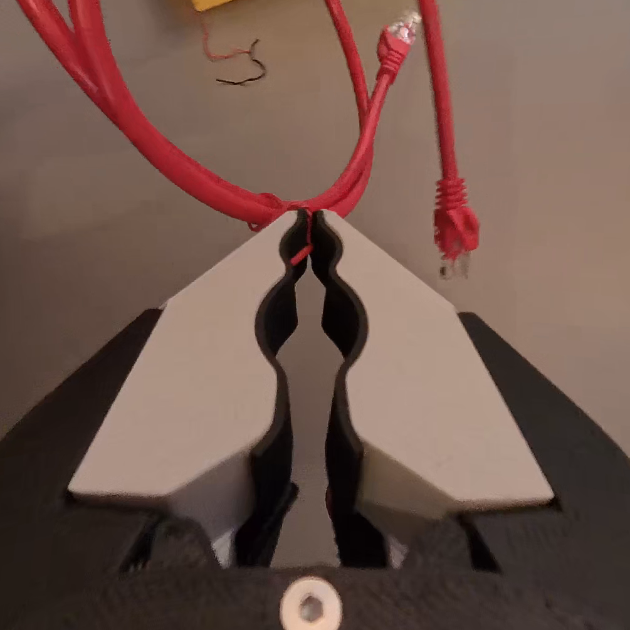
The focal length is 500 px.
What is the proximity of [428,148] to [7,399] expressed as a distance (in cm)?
29.2

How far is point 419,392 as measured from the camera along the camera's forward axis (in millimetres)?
80

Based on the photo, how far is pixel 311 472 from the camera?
24.3 centimetres

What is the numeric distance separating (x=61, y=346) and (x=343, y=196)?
0.213 metres

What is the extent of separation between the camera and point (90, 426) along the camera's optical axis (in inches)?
2.91

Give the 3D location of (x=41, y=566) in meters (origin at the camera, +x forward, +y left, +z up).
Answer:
(0.059, 0.031, -0.028)

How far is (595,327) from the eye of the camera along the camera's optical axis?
0.827 feet

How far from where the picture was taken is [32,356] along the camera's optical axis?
0.963 feet

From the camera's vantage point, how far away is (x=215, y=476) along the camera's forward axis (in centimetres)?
6.9

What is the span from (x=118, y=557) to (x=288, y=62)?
15.60 inches

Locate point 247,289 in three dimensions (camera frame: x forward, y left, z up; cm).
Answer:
(10.0, 1.4, 0.6)

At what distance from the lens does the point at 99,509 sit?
0.214 ft

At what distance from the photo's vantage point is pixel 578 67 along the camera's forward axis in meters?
0.334

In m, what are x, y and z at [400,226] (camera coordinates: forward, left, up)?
(0.296, -0.051, 0.054)

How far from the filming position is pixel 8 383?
0.943 feet
